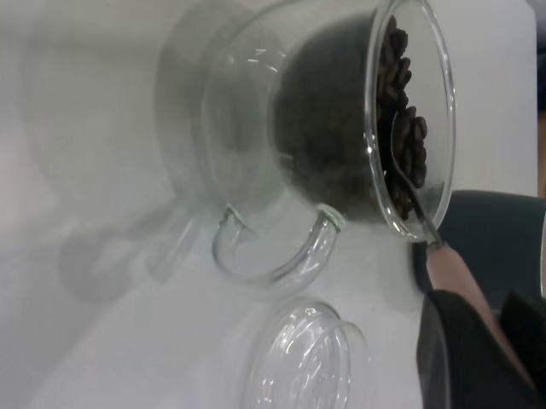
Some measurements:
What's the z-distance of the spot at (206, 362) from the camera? 215mm.
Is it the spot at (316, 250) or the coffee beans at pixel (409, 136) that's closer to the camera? The spot at (316, 250).
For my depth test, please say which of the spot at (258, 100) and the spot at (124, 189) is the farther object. The spot at (258, 100).
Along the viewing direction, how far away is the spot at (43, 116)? 156mm.
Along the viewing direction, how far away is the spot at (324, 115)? 169mm.
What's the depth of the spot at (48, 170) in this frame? 158mm.
